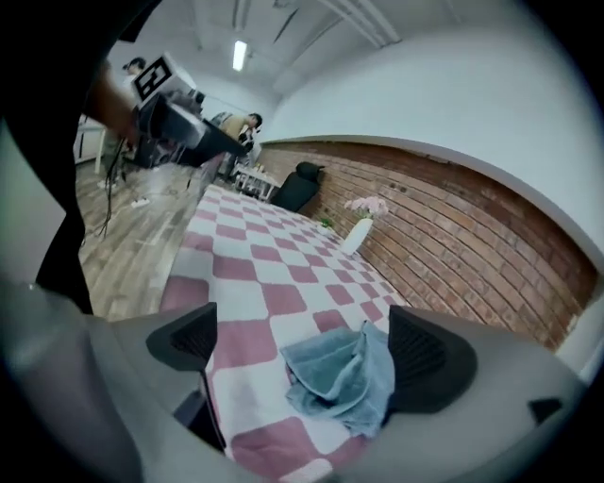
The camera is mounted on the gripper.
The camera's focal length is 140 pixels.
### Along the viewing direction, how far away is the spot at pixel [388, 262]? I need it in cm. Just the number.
66.7

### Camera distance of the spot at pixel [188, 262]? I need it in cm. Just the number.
20.6

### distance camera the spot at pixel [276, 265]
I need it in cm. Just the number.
33.9

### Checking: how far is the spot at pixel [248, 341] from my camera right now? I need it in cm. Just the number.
15.6

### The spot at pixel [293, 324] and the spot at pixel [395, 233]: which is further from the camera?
spot at pixel [395, 233]

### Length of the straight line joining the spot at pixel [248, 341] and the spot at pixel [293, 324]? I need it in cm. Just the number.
8.3

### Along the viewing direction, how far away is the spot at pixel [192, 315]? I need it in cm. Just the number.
7.1

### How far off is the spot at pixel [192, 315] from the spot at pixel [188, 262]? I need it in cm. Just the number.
18.8

